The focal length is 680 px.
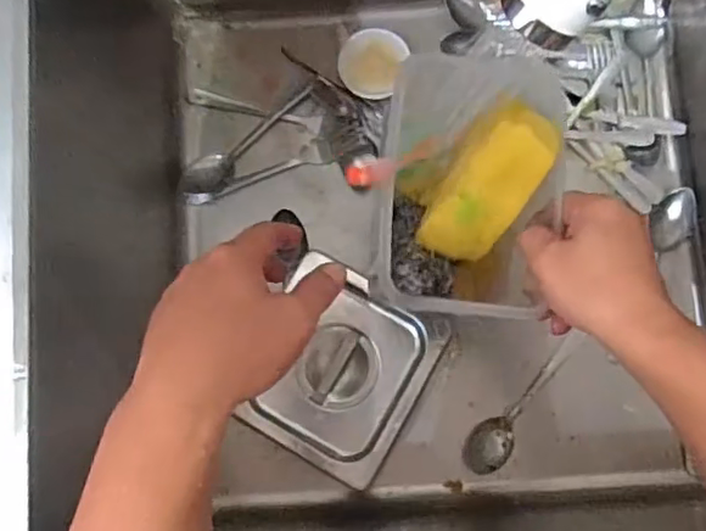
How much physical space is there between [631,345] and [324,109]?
0.417 meters

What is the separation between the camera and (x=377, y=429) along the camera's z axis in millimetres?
618

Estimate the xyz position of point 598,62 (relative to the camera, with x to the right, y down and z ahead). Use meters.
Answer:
(0.246, -0.203, 0.682)

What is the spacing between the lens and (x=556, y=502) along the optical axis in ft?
2.067

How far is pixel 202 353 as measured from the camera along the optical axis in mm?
315

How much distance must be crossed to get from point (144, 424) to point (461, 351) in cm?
39.8

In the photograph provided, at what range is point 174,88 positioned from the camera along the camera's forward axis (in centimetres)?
68.5

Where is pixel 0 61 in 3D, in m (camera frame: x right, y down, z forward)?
(-0.205, -0.118, 0.395)

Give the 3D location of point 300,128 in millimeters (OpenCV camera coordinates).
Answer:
(-54, -140, 696)

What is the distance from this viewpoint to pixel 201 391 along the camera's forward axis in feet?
1.027

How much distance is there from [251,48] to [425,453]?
1.449 ft

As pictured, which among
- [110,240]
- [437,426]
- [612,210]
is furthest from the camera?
[437,426]

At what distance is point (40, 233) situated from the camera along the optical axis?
1.707 feet

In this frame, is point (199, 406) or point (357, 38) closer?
point (199, 406)

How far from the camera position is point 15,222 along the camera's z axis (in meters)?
0.384

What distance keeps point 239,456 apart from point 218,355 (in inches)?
13.94

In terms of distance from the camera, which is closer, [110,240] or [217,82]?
[110,240]

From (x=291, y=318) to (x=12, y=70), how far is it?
0.224m

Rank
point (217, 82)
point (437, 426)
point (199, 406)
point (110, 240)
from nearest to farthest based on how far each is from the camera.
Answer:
point (199, 406) → point (110, 240) → point (437, 426) → point (217, 82)

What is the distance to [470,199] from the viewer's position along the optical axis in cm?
45.5

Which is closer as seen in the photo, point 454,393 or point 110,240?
point 110,240

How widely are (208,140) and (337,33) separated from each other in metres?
0.174

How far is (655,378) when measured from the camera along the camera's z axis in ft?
1.214
